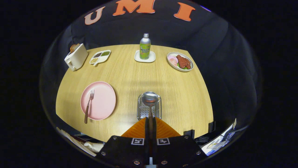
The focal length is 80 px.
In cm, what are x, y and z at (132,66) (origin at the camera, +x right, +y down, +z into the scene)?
(-10.1, -13.0, 40.1)

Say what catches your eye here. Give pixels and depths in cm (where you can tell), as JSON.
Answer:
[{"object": "white toaster", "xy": [76, 57]}, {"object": "green soda bottle", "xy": [145, 46], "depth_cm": 33.5}, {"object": "wire cutlery holder", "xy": [143, 112]}, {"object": "pink plate", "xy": [102, 104], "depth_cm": 27.6}, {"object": "spoon", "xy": [149, 99]}, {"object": "fork", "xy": [87, 111]}]

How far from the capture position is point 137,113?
0.891 feet

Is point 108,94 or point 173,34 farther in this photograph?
point 173,34

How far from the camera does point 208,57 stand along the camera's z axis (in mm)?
598

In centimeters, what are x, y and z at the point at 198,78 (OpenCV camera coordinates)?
(30.3, -6.2, 41.3)

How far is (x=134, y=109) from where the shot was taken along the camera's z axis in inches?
11.49

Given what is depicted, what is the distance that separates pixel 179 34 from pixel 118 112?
2.535ft

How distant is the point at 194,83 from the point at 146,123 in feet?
1.265

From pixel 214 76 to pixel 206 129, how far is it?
0.586 meters

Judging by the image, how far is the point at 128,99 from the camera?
308mm

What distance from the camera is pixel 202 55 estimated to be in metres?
0.630

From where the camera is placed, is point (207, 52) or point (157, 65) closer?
point (157, 65)

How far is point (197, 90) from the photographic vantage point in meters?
0.367

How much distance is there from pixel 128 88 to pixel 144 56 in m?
0.225

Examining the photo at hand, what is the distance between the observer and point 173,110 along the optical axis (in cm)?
30.0

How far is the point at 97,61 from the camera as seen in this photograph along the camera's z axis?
14.77 inches

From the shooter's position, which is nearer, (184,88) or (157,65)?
(184,88)
